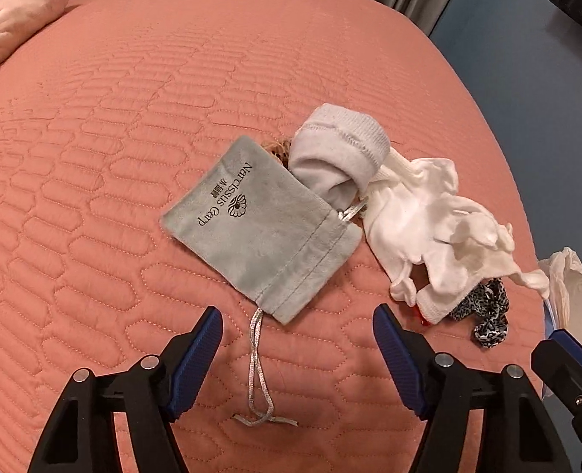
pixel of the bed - column 121, row 140
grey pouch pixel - column 259, row 225
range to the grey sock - 14 cm.
